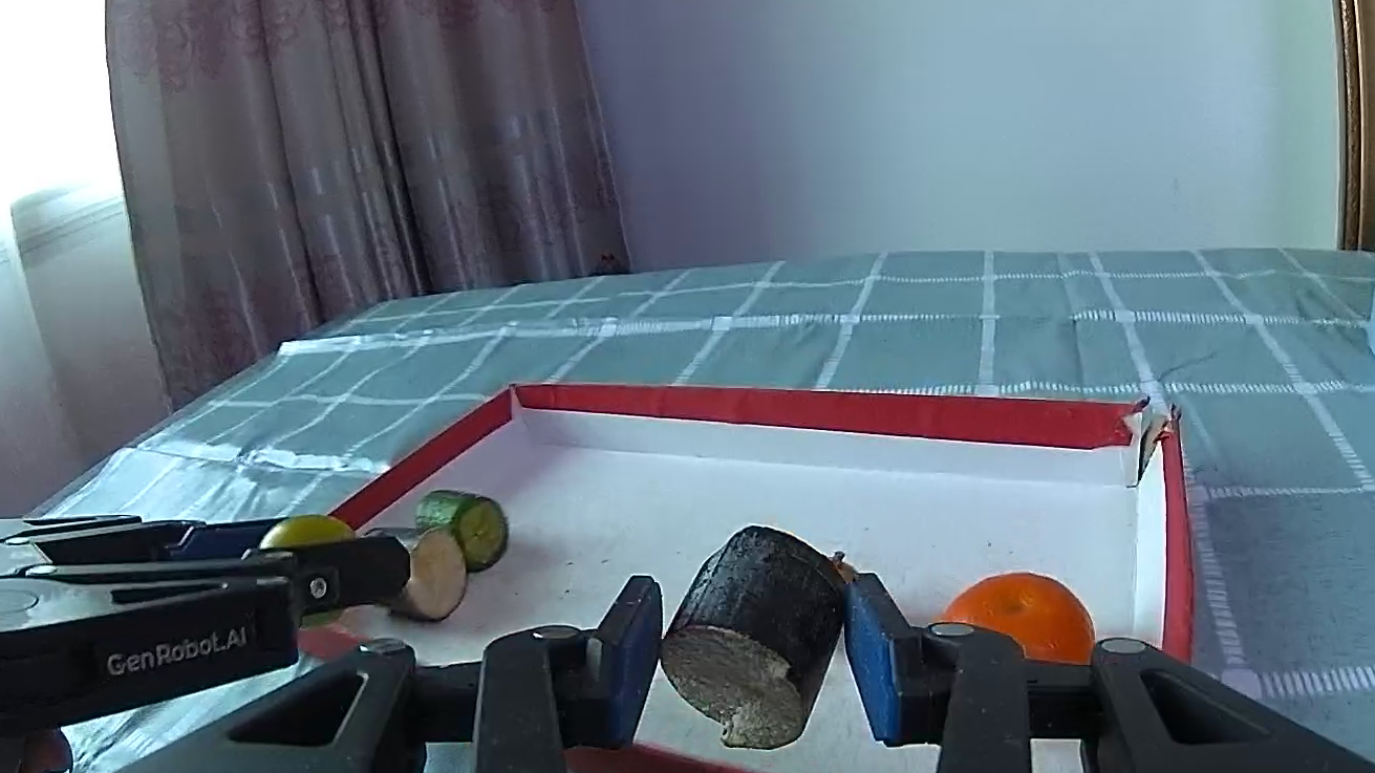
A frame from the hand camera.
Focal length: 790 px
Query: Is the breadth of the dark cut cylinder @ [756, 653] smaller than 1 centimetre?
Result: No
